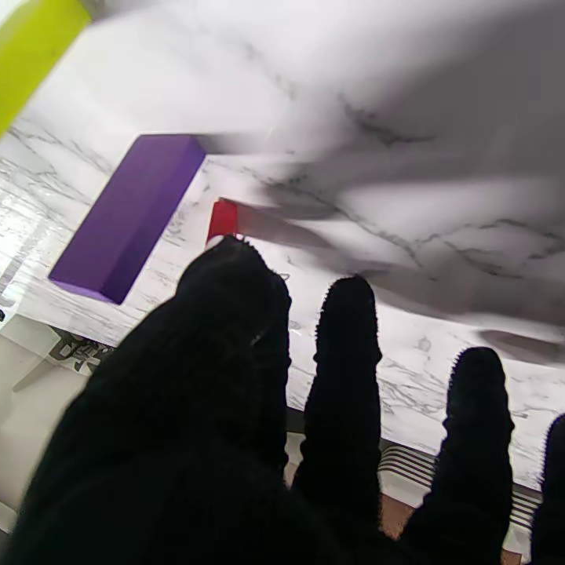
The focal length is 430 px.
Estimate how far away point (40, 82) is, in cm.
7.4
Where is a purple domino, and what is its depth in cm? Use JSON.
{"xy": [97, 267], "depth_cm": 9.0}
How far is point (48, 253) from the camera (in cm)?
27.2
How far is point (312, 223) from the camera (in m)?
0.118
